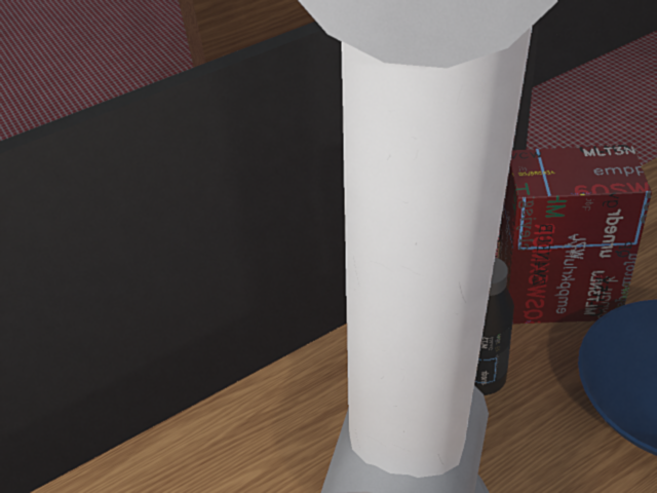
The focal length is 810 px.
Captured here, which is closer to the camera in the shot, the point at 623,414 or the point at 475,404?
the point at 475,404

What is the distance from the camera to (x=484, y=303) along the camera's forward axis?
15.68 inches

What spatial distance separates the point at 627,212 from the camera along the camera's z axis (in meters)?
0.65

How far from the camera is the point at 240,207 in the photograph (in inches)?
35.58

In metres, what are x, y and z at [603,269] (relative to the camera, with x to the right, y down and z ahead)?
(0.234, 0.020, 0.693)

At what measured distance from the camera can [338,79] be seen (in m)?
0.88

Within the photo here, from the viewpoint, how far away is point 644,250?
79.8cm

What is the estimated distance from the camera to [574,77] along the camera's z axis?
2.14 m

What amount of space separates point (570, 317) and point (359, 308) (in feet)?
1.29

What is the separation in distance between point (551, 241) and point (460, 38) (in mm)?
441

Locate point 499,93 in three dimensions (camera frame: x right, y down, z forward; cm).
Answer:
(6.4, -5.7, 30.4)

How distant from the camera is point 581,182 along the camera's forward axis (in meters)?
0.65

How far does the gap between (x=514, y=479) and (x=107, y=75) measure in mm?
2011

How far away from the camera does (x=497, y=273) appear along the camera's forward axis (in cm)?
61.4

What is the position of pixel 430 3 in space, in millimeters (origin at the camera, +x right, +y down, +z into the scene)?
(32, -76, 254)

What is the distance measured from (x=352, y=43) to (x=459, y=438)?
28.1 cm

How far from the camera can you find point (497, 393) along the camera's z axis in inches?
27.17

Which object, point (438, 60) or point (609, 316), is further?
point (609, 316)

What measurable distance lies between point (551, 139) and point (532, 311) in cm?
131.3

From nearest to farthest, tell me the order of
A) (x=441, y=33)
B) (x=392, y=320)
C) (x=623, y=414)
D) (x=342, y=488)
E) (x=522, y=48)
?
(x=441, y=33)
(x=522, y=48)
(x=392, y=320)
(x=342, y=488)
(x=623, y=414)

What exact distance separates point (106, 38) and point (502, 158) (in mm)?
2393

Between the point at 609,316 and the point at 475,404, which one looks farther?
the point at 609,316

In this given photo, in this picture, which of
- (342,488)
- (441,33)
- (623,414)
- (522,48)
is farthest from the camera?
(623,414)
